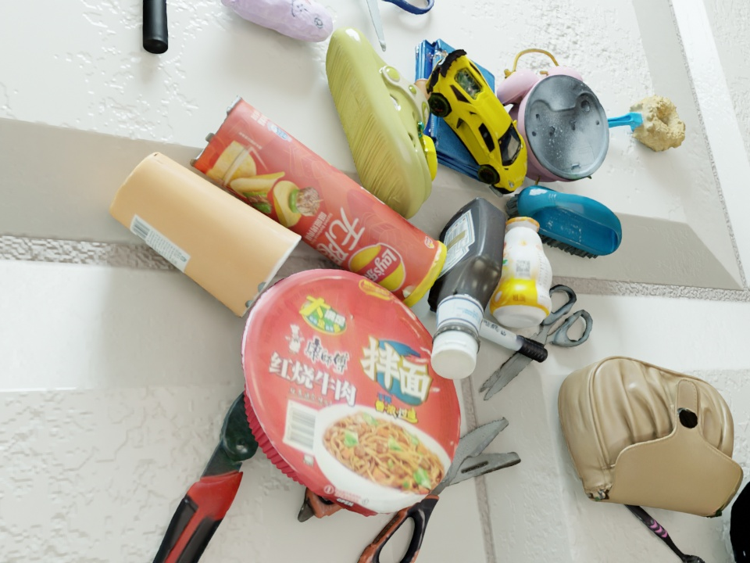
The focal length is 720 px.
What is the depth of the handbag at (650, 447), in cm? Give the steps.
Opposite edges: (563, 436), (734, 436)
True size across the line of sight ≈ 17.4 cm
Apparent size = 734 - 563 = 171 px
Depth = focal length * true size / apparent size = 720 * 17.4 / 171 = 73.3 cm
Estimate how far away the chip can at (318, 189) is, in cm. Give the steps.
Opposite edges: (214, 133), (431, 288)
True size across the line of sight ≈ 22.7 cm
Apparent size = sqrt((431 - 214)^2 + (288 - 133)^2) = 267 px
Depth = focal length * true size / apparent size = 720 * 22.7 / 267 = 61.2 cm
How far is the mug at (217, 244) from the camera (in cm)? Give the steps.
Opposite edges: (132, 169), (273, 278)
True size across the line of sight ≈ 13.5 cm
Apparent size = sqrt((273 - 132)^2 + (278 - 169)^2) = 178 px
Depth = focal length * true size / apparent size = 720 * 13.5 / 178 = 54.6 cm
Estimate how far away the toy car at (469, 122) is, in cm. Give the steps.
Opposite edges: (435, 65), (519, 187)
True size across the line of sight ≈ 14.9 cm
Apparent size = sqrt((519 - 435)^2 + (187 - 65)^2) = 148 px
Depth = focal length * true size / apparent size = 720 * 14.9 / 148 = 72.5 cm
